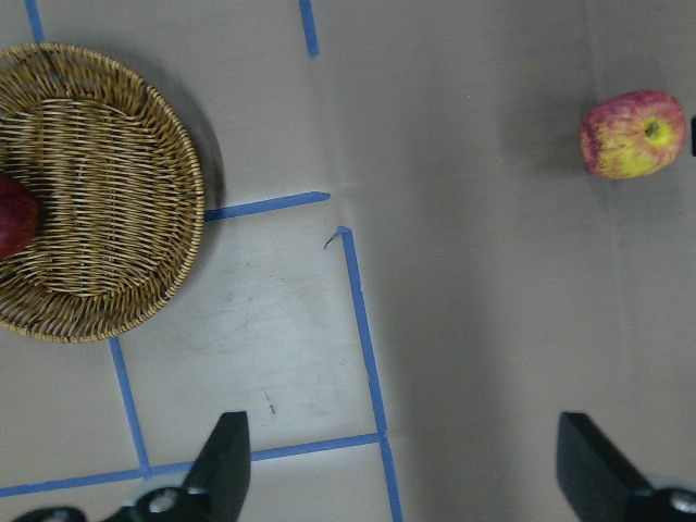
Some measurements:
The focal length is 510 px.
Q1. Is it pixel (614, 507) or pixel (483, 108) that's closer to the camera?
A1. pixel (614, 507)

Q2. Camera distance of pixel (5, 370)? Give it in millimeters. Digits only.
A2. 487

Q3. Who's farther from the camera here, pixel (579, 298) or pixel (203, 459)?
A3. pixel (579, 298)

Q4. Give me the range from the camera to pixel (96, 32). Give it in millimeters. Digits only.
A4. 439

